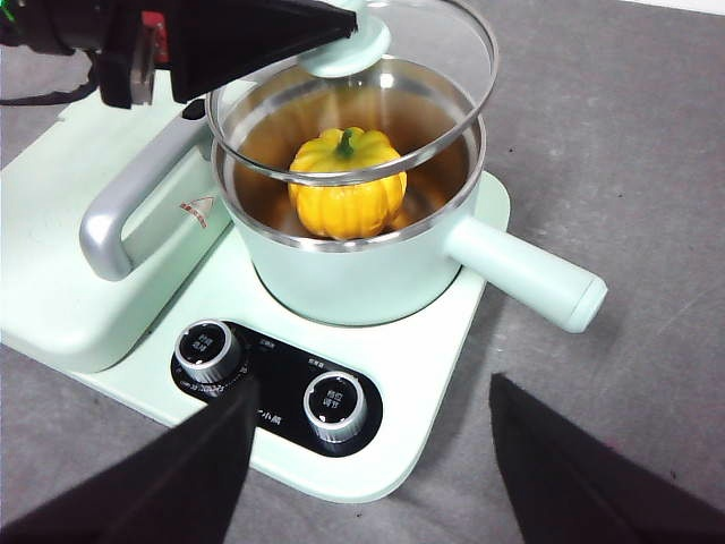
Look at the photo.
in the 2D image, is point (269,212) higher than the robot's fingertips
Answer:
Yes.
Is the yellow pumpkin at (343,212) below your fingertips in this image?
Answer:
No.
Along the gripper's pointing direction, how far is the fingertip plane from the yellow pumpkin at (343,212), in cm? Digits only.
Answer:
21.5
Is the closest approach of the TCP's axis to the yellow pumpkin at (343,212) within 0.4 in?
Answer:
No.
